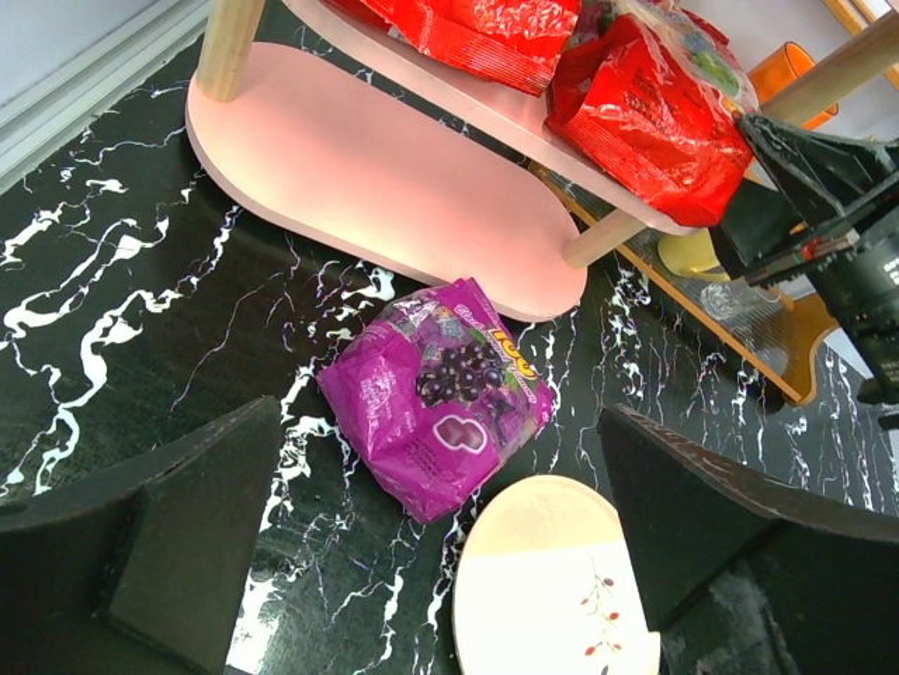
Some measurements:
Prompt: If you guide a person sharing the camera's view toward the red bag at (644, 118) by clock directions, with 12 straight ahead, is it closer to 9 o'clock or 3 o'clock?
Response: 3 o'clock

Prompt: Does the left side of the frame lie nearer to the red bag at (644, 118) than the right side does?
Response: no

